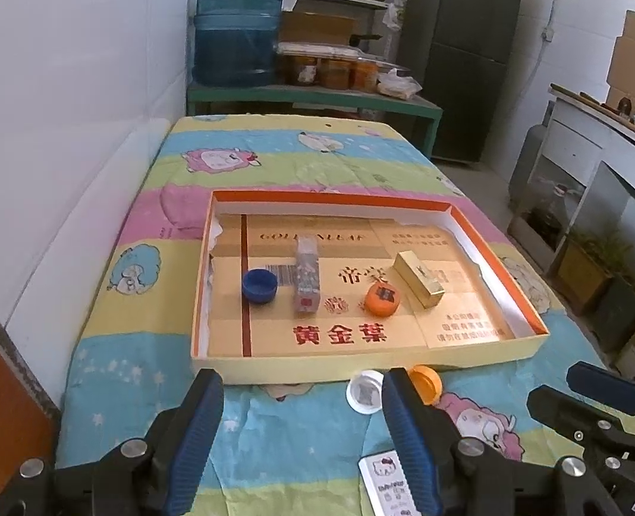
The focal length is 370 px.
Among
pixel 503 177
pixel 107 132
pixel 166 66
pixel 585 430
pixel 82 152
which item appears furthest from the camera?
pixel 503 177

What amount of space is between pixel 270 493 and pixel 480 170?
250.7 cm

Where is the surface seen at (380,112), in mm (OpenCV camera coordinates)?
(442, -1017, 2376)

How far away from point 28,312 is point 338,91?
3.524ft

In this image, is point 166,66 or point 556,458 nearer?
point 556,458

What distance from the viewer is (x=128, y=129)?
0.403 meters

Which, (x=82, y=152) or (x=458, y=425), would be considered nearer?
(x=458, y=425)

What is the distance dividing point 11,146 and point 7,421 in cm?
16.6

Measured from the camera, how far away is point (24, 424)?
0.156m

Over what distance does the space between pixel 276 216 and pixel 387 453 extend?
0.950 feet

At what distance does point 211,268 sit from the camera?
12.91 inches

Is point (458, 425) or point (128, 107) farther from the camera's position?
point (128, 107)

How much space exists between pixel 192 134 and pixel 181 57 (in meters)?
0.326

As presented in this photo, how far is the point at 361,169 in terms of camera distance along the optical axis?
575 mm

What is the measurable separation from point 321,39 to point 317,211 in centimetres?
91.3

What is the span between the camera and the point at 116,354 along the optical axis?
0.240 m

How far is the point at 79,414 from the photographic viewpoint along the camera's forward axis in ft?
0.642

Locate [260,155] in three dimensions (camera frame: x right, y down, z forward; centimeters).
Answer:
(-9.1, -16.6, 57.0)

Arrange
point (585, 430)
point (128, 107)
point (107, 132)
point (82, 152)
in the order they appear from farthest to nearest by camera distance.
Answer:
point (128, 107)
point (107, 132)
point (82, 152)
point (585, 430)

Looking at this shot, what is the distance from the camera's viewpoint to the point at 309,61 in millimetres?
1024

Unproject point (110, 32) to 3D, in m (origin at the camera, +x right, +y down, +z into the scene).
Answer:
(-0.216, -0.247, 0.291)

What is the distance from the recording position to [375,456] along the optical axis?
202 mm

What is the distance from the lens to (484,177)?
219.4 centimetres
